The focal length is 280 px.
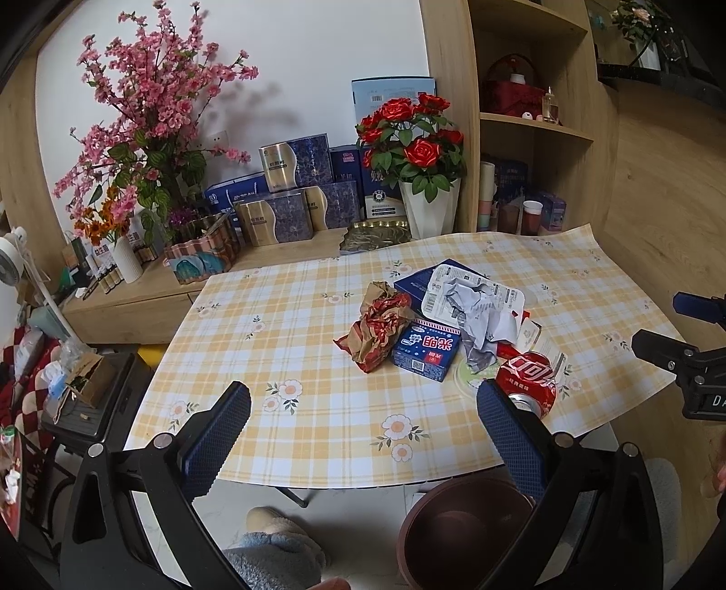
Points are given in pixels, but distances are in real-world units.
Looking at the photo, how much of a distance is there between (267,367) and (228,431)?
0.386 m

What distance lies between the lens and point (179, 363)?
18.51 inches

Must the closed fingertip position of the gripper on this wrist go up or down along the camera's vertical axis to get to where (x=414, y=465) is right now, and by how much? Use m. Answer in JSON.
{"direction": "down", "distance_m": 0.168}

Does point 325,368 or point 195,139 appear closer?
point 325,368

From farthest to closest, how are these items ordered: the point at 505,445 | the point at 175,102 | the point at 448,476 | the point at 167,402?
the point at 175,102 > the point at 167,402 > the point at 448,476 > the point at 505,445

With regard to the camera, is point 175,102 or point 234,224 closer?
point 175,102

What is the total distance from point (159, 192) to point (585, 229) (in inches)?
58.44

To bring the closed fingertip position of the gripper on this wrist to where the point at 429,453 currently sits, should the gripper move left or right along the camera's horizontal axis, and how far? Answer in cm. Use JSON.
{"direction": "right", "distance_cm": 8.6}

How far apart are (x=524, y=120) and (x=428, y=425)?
716mm

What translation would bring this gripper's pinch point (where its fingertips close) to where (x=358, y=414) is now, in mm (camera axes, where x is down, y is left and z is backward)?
(122, 4, -239)

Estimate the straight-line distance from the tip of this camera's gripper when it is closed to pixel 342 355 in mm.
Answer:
333

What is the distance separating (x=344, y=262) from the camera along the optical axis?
693mm

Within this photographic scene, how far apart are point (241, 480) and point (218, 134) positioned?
1.094 m

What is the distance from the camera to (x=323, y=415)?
0.371m

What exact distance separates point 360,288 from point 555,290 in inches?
17.58

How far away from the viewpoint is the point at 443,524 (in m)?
0.482

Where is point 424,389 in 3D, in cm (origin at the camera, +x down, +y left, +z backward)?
(12.7, -9.1, -38.8)

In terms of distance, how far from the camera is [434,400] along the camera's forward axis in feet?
1.218

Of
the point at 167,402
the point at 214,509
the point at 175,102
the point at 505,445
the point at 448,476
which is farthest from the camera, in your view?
the point at 214,509

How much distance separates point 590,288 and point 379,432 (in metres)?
0.592

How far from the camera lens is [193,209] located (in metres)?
0.878

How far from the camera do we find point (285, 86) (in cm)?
73.6

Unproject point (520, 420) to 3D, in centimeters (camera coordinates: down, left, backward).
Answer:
(4.1, -5.4, -7.8)

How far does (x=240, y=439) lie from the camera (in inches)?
13.53

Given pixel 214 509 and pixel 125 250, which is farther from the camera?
pixel 125 250

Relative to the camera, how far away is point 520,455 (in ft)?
0.230

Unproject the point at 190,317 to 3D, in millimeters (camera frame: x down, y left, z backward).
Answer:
(39, 414, -586)
